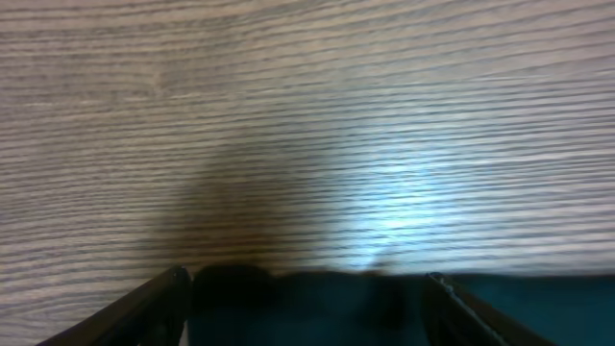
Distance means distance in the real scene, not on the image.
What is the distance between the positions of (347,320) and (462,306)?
6.4 cm

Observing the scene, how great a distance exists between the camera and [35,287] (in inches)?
5.19

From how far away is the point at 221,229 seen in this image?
13.2 cm

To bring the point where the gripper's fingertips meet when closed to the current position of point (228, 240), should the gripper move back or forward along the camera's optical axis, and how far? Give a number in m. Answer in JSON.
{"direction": "forward", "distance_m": 0.036}

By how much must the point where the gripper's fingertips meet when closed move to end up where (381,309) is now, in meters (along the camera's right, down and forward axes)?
(0.030, 0.021, 0.030)

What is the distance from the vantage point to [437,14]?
0.144 meters

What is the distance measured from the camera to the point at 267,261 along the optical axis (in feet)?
0.425

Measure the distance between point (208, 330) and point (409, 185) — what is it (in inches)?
4.03

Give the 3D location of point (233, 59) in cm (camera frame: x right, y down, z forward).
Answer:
(-3.5, -5.3, 14.4)

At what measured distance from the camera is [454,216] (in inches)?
5.11

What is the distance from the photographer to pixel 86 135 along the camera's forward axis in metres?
0.142

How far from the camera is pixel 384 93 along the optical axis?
139 millimetres

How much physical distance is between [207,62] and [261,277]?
0.326ft

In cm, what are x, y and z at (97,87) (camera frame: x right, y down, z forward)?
(-9.9, -4.0, 14.5)

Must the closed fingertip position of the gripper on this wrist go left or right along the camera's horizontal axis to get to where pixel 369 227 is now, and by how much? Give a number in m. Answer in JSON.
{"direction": "right", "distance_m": 0.026}

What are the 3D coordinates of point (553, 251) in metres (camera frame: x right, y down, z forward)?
(0.100, 0.032, 0.126)

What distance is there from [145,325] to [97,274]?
0.081 m

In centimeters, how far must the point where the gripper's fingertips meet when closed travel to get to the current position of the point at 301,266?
3.4

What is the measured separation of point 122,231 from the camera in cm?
13.4

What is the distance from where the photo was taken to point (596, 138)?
0.133 meters

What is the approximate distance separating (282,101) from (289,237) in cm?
6.0

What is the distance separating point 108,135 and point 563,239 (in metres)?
0.202
